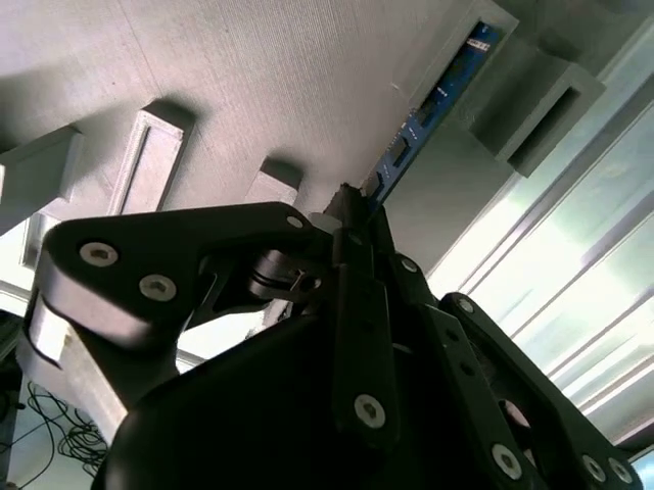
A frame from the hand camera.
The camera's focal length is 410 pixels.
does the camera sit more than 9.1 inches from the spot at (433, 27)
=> no
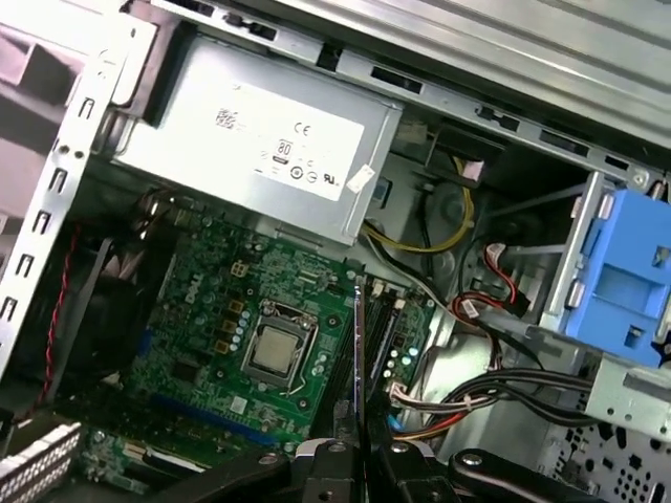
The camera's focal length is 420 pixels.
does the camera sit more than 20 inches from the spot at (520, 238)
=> no
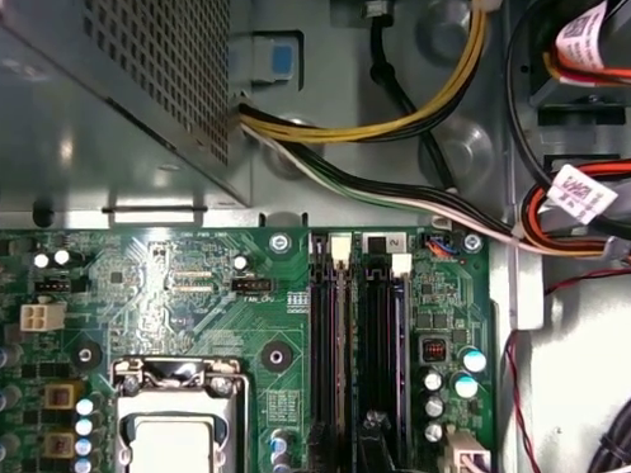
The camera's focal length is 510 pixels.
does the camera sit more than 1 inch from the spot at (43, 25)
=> yes
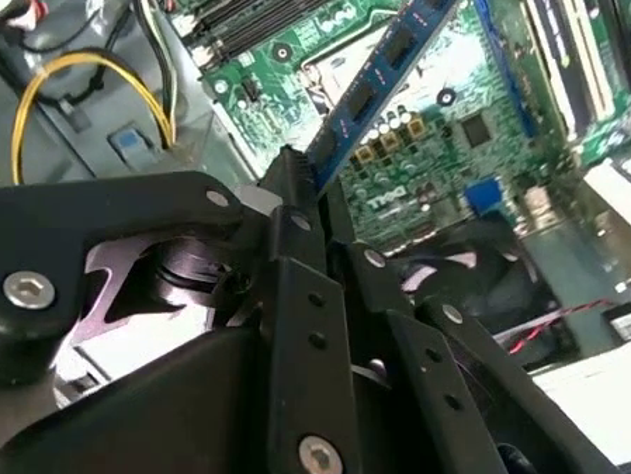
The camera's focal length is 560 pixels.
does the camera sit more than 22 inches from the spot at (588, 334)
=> no
